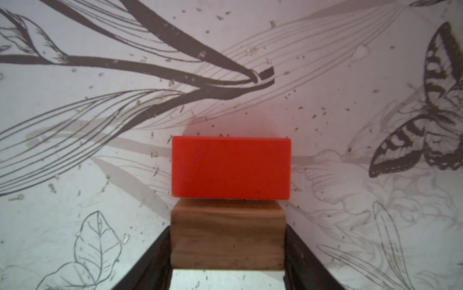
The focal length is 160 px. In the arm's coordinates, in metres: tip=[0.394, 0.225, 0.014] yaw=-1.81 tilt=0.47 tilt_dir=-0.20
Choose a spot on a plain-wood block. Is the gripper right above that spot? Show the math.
Plain-wood block: at (227, 241)
Going straight down, the gripper lands at: (228, 235)
Gap right in the picture ≈ 0.000 m
Gap up in the picture ≈ 0.004 m
Picture right, in the arm's axes = (cos(yaw), sin(yaw)) = (cos(-1.81), sin(-1.81)) = (-0.237, -0.972)
Picture up, in the arm's axes = (-sin(yaw), cos(yaw)) = (0.972, -0.237)
Move = gap right * picture right + gap up * picture up = 0.000 * (-0.237, -0.972) + 0.004 * (0.972, -0.237) = (0.004, -0.001) m
Goal = tip + move = (0.394, 0.225) + (0.004, -0.001) = (0.398, 0.224) m
Length of the move = sqrt(0.004^2 + (-0.001)^2) = 0.004 m
Lined up (within 0.02 m)? 0.004 < 0.02, so yes
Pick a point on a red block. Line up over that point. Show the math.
Red block: at (231, 169)
Going straight down, the gripper lands at: (228, 235)
Gap right in the picture ≈ 0.001 m
Gap up in the picture ≈ 0.037 m
Picture right, in the arm's axes = (cos(yaw), sin(yaw)) = (cos(-1.81), sin(-1.81)) = (-0.237, -0.972)
Picture up, in the arm's axes = (-sin(yaw), cos(yaw)) = (0.972, -0.237)
Move = gap right * picture right + gap up * picture up = 0.001 * (-0.237, -0.972) + 0.037 * (0.972, -0.237) = (0.036, -0.010) m
Goal = tip + move = (0.394, 0.225) + (0.036, -0.010) = (0.430, 0.215) m
Length of the move = sqrt(0.036^2 + (-0.010)^2) = 0.037 m
Lined up before the move (within 0.02 m)? 0.037 >= 0.02, so no
